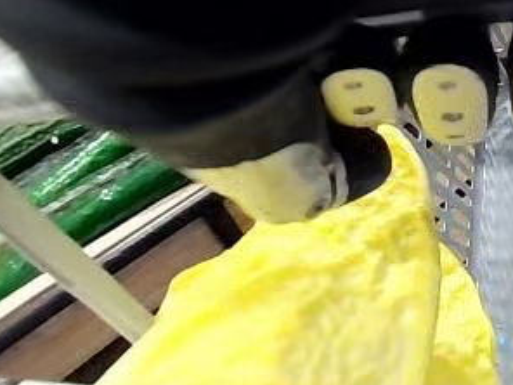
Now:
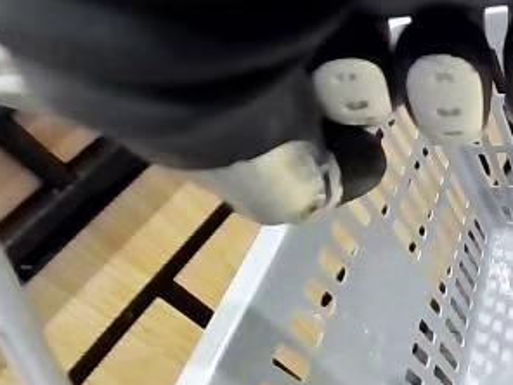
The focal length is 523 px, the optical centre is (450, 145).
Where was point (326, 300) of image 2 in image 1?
out of view
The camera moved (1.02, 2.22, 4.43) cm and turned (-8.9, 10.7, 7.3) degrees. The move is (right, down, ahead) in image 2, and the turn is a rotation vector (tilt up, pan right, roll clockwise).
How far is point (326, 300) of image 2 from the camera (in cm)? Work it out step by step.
Same point in image 1: out of view, so can't triangulate
Depth ≈ 24.3 cm
